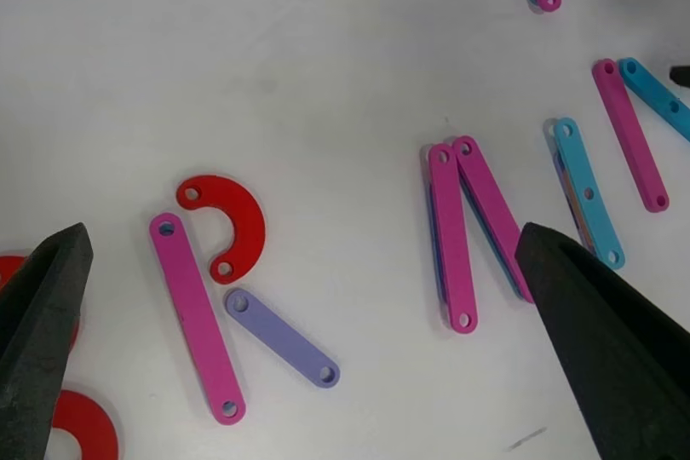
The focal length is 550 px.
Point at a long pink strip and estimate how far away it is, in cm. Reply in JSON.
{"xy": [439, 158], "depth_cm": 37.6}
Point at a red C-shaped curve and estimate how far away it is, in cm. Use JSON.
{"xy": [79, 418], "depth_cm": 30.7}
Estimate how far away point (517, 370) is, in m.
0.386
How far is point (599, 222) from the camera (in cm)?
40.4
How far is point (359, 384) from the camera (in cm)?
35.7
